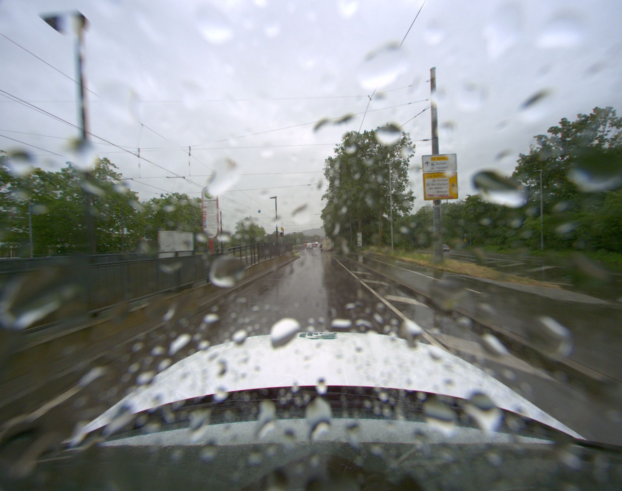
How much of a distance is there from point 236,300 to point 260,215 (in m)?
24.4

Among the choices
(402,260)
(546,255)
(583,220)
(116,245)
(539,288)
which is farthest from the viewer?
(116,245)

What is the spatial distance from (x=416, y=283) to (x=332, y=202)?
154 ft

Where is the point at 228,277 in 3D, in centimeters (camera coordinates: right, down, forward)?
(-297, 111, 799)

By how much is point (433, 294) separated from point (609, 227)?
65.1 ft

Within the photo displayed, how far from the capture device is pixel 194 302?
5631 mm

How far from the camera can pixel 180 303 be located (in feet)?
17.5

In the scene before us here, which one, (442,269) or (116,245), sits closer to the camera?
(442,269)

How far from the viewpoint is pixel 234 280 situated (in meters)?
8.58

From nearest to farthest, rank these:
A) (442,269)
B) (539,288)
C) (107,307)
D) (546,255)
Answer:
1. (107,307)
2. (539,288)
3. (442,269)
4. (546,255)

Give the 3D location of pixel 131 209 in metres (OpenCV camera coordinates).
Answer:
(-29.07, -5.41, 36.74)

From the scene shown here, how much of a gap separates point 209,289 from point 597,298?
11225 mm

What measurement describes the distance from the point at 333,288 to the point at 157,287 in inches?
199

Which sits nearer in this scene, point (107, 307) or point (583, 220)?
point (107, 307)

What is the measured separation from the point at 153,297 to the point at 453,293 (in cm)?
723

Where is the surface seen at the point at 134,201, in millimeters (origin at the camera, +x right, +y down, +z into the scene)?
(-26050, -6121, 33545)

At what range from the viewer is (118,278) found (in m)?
3.90

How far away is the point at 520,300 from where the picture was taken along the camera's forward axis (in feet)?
18.8

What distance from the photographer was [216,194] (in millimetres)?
7935

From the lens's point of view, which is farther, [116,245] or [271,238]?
[116,245]

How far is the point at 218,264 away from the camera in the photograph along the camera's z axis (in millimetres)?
7583

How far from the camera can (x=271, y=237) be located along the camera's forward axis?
2996 cm

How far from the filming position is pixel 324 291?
7443 millimetres
